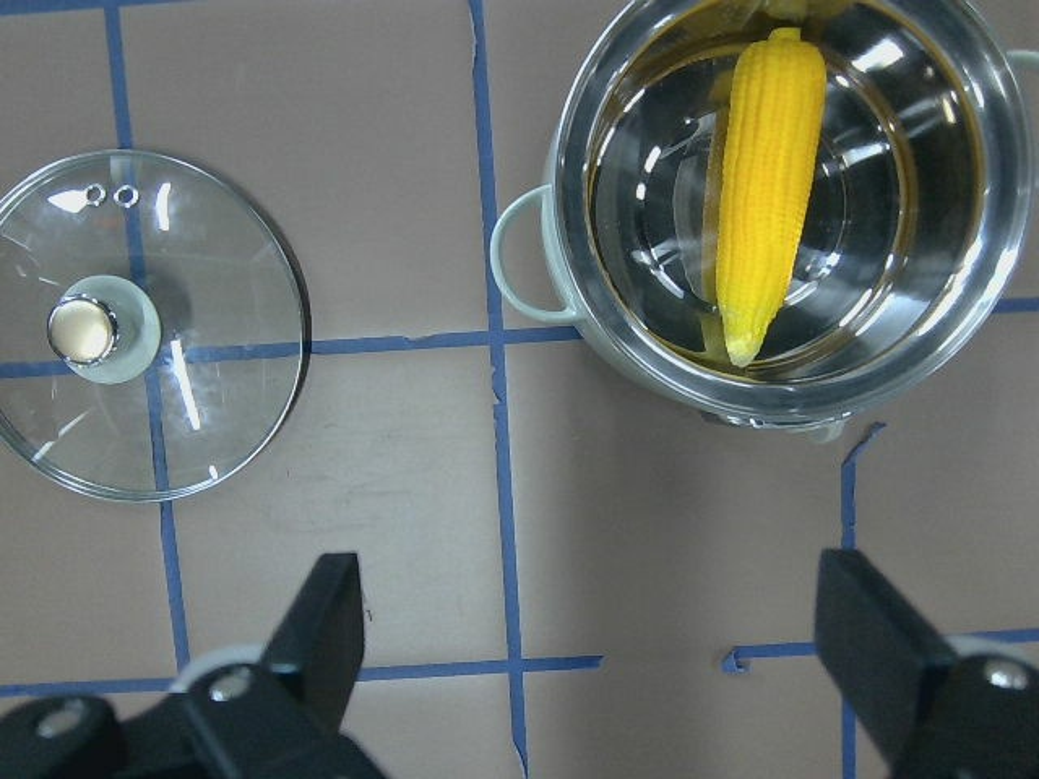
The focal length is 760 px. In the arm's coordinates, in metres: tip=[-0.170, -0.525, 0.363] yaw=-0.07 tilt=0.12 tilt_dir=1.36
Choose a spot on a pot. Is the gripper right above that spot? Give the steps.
Pot: at (926, 169)
Spot straight below the gripper: (553, 397)
Offset right in the image ≈ 0.205 m
Offset up in the image ≈ 0.133 m
Image right, in the arm's axes = (cos(yaw), sin(yaw)) = (cos(-0.07), sin(-0.07)) = (0.998, -0.070)
Image up, in the arm's axes = (-sin(yaw), cos(yaw)) = (0.070, 0.998)
Move = offset right × image right + offset up × image up = 0.205 × (0.998, -0.070) + 0.133 × (0.070, 0.998) = (0.214, 0.118) m
New position = tip + move = (-0.170, -0.525) + (0.214, 0.118) = (0.044, -0.407) m
Length of the move = √(0.214² + 0.118²) = 0.244 m
Lined up (within 0.02 m)? 0.244 ≥ 0.02, so no
